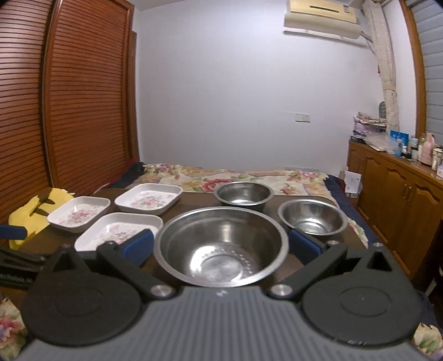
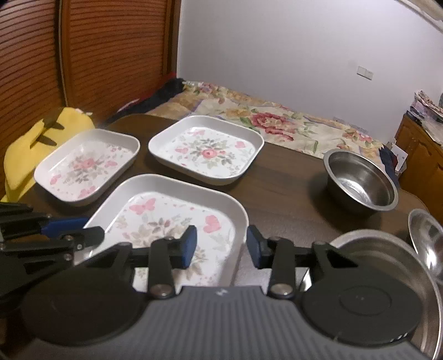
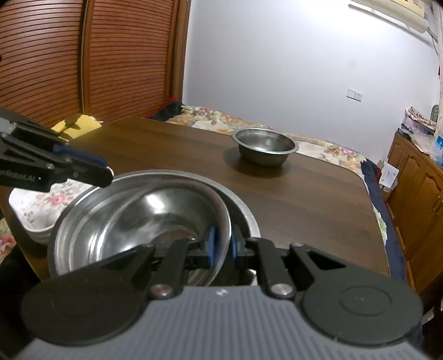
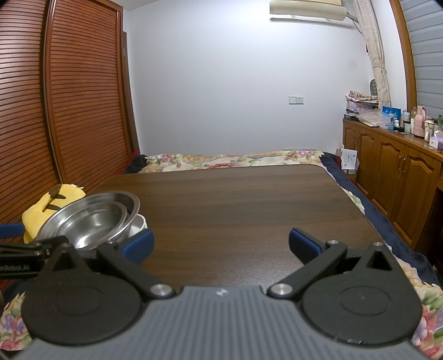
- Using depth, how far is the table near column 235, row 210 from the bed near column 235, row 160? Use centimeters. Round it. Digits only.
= 112
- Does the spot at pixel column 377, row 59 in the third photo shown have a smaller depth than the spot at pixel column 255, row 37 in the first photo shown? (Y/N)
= Y.
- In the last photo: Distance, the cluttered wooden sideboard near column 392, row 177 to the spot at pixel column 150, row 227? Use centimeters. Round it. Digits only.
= 153
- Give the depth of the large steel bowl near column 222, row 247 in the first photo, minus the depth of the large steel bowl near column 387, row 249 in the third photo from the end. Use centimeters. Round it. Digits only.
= 17
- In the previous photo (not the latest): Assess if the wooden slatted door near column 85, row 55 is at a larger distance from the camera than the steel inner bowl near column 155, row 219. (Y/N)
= Y.
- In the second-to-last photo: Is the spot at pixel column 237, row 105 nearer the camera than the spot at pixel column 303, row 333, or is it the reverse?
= spot at pixel column 303, row 333
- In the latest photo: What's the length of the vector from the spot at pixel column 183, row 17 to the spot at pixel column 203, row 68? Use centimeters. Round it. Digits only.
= 71
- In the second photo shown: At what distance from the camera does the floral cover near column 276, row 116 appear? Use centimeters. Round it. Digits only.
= 109
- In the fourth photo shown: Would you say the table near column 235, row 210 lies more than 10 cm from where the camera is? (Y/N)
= Y.
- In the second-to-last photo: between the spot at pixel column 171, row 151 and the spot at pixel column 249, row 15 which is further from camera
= spot at pixel column 249, row 15
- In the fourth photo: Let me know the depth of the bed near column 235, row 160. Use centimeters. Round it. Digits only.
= 146
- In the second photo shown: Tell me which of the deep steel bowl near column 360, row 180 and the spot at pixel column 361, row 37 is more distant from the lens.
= spot at pixel column 361, row 37
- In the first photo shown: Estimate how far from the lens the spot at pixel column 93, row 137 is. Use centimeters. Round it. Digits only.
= 98
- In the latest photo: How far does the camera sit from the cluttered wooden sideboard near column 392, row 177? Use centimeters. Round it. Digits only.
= 107
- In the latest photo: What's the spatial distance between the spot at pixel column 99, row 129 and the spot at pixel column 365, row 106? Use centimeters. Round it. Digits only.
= 229
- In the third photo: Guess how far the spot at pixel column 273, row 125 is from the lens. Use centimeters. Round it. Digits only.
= 201
